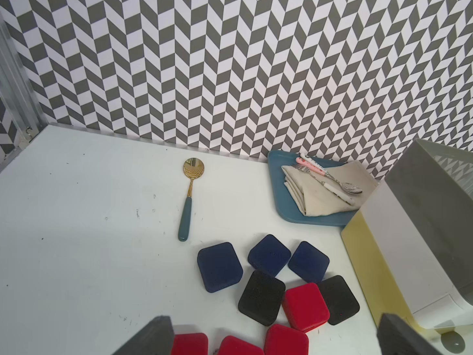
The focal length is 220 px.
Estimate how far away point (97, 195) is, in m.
0.368
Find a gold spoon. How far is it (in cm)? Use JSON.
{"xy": [192, 167], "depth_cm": 46.5}
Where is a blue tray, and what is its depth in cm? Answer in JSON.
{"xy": [279, 157], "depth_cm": 55.0}
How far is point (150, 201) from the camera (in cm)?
38.8
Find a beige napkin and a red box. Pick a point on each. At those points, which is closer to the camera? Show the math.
Beige napkin: at (316, 201), depth ≈ 46.0 cm
Red box: at (305, 308), depth ≈ 31.9 cm
Depths: 31.9 < 46.0
Closer: red box
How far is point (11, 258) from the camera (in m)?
0.278
